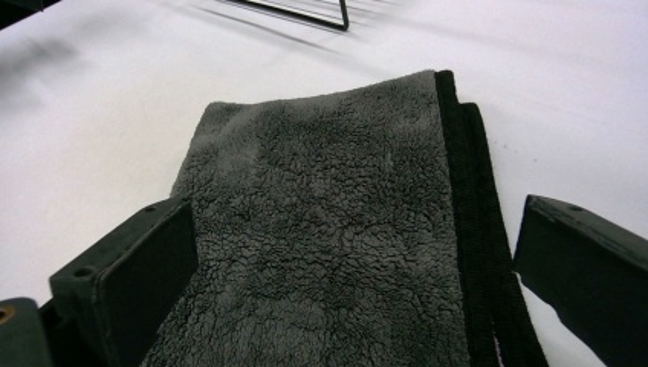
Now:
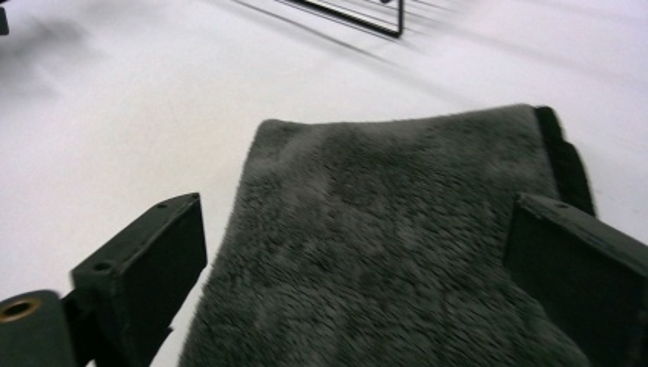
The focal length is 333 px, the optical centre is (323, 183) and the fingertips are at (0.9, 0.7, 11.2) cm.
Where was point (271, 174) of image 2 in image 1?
[210, 146]
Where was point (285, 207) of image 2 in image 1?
[219, 171]
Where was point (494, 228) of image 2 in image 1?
[391, 173]
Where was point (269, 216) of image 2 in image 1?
[205, 180]
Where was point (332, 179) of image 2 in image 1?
[262, 146]
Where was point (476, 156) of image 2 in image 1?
[385, 117]
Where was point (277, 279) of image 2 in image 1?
[205, 229]
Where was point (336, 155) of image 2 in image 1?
[267, 126]
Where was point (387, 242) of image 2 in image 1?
[300, 193]
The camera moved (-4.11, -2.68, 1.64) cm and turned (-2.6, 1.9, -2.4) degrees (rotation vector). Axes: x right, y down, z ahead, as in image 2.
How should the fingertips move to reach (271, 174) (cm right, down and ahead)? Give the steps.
Match in image 1: (210, 146)
Lens distortion: small
With the camera's turn undone = (210, 146) rotated by (2.6, -1.9, 2.4) degrees = (199, 125)
Parallax in x = 199 − 271 = -72 px
Pixels from centre = 199 − 323 = -124 px
Depth = (focal length × move right − pixels from centre × move ahead) ÷ parallax = (333 × (-4.11) − (-124) × 1.64) ÷ (-72) = (-1368.63 − (-203.36)) ÷ (-72) = -1165.27 ÷ (-72) = 16.2 cm
Right of the camera = (x − centre x) × depth ÷ focal length = (271 − 323) × 16.2 ÷ 333 = -2.5 cm
Down from the camera = (y − centre y) × depth ÷ focal length = (174 − 183) × 16.2 ÷ 333 = -0.4 cm
Offset = (right, down, depth) − fingertips = (-2.5, -0.4, 16.2) − (0.9, 0.7, 11.2) = (-3.4, -1.1, 5.0) cm
Between the fingers? no
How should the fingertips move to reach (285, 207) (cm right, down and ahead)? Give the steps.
Match in image 1: (219, 171)
Lens distortion: small
With the camera's turn undone = (219, 171) rotated by (2.6, -1.9, 2.4) degrees = (207, 151)
Parallax in x = 207 − 285 = -78 px
Pixels from centre = 207 − 323 = -116 px
Depth = (focal length × move right − pixels from centre × move ahead) ÷ parallax = (333 × (-4.11) − (-116) × 1.64) ÷ (-78) = (-1368.63 − (-190.24)) ÷ (-78) = -1178.39 ÷ (-78) = 15.1 cm
Right of the camera = (x − centre x) × depth ÷ focal length = (285 − 323) × 15.1 ÷ 333 = -1.7 cm
Down from the camera = (y − centre y) × depth ÷ focal length = (207 − 183) × 15.1 ÷ 333 = 1.1 cm
Offset = (right, down, depth) − fingertips = (-1.7, 1.1, 15.1) − (0.9, 0.7, 11.2) = (-2.6, 0.4, 3.9) cm
Between the fingers? no
